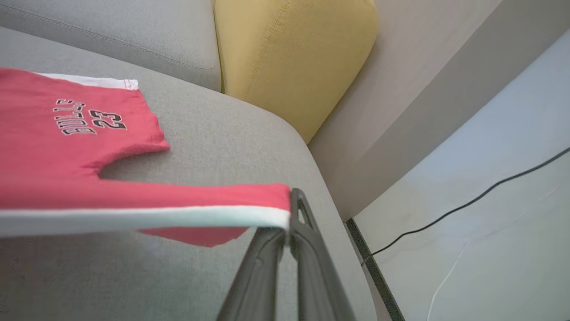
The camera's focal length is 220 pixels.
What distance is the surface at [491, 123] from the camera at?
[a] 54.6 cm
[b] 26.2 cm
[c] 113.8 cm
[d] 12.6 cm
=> a
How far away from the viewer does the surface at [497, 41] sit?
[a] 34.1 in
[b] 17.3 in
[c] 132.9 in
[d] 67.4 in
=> b
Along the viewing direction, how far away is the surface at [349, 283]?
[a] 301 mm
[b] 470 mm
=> a
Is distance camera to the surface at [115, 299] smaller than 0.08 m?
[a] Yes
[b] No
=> b
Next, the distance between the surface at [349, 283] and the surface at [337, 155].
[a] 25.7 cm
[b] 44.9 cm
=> b
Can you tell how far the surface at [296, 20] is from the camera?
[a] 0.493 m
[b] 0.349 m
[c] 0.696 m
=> a
